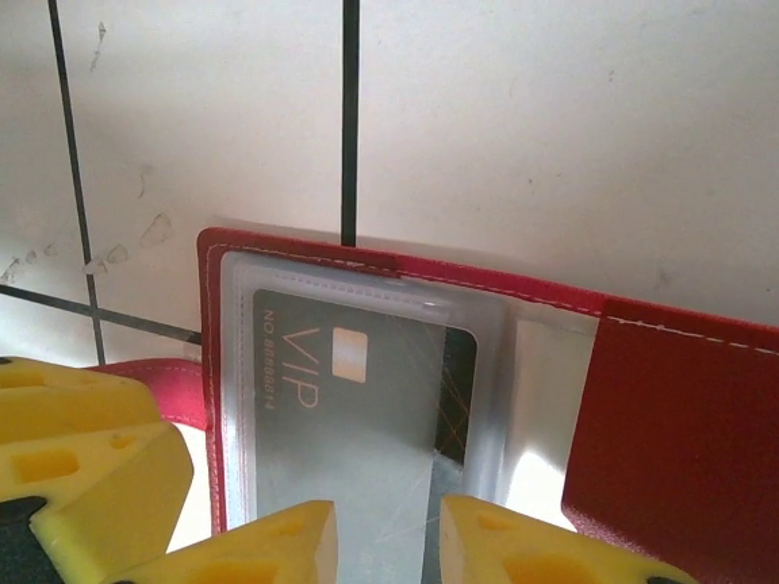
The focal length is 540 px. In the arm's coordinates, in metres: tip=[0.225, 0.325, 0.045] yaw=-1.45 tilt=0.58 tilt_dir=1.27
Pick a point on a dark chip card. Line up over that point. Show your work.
Dark chip card: at (365, 391)
Where the gripper would land: (440, 472)
Error right in the image ≈ -0.018 m
Error up in the image ≈ 0.014 m
Image right, in the arm's axes = (cos(yaw), sin(yaw)) = (cos(-1.45), sin(-1.45)) = (0.121, -0.993)
Image up, in the arm's axes = (-sin(yaw), cos(yaw)) = (0.993, 0.121)
Move = error right × image right + error up × image up = -0.018 × (0.121, -0.993) + 0.014 × (0.993, 0.121) = (0.012, 0.020) m
Goal = tip + move = (0.225, 0.325) + (0.012, 0.020) = (0.237, 0.345) m
Distance to move = √(0.012² + 0.020²) = 0.023 m
Already lined up (within 0.02 m)? 0.023 ≥ 0.02, so no
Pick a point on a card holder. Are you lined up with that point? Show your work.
Card holder: at (660, 398)
Where the gripper would land: (440, 472)
Error right in the image ≈ 0.039 m
Error up in the image ≈ 0.021 m
Image right, in the arm's axes = (cos(yaw), sin(yaw)) = (cos(-1.45), sin(-1.45)) = (0.121, -0.993)
Image up, in the arm's axes = (-sin(yaw), cos(yaw)) = (0.993, 0.121)
Move = error right × image right + error up × image up = 0.039 × (0.121, -0.993) + 0.021 × (0.993, 0.121) = (0.026, -0.036) m
Goal = tip + move = (0.225, 0.325) + (0.026, -0.036) = (0.251, 0.289) m
Distance to move = √(0.026² + (-0.036)²) = 0.044 m
Lined up (within 0.02 m)? 0.044 ≥ 0.02, so no
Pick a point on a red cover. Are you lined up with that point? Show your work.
Red cover: at (690, 449)
Where the gripper would land: (440, 472)
Error right in the image ≈ 0.044 m
Error up in the image ≈ 0.014 m
Image right, in the arm's axes = (cos(yaw), sin(yaw)) = (cos(-1.45), sin(-1.45)) = (0.121, -0.993)
Image up, in the arm's axes = (-sin(yaw), cos(yaw)) = (0.993, 0.121)
Move = error right × image right + error up × image up = 0.044 × (0.121, -0.993) + 0.014 × (0.993, 0.121) = (0.019, -0.042) m
Goal = tip + move = (0.225, 0.325) + (0.019, -0.042) = (0.244, 0.283) m
Distance to move = √(0.019² + (-0.042)²) = 0.046 m
Lined up (within 0.02 m)? 0.046 ≥ 0.02, so no
